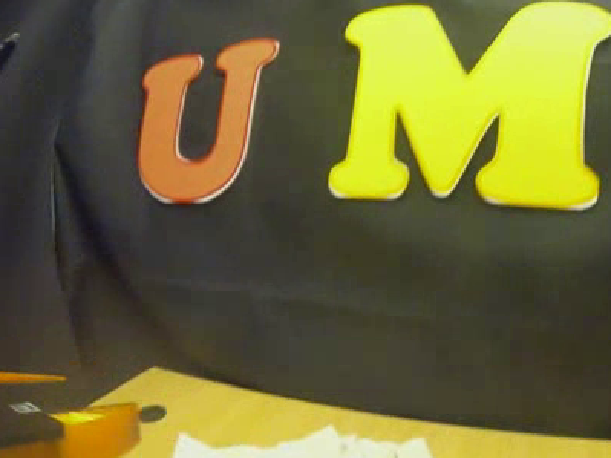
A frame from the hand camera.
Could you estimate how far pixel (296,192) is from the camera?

Maybe 74.0 cm.

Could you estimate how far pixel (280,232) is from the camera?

Maybe 76.2 cm.

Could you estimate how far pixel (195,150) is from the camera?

Maybe 84.5 cm.

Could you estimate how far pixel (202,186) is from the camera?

Maybe 83.9 cm.

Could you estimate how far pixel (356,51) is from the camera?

Maybe 69.7 cm.

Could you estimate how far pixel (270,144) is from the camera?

Maybe 75.7 cm.

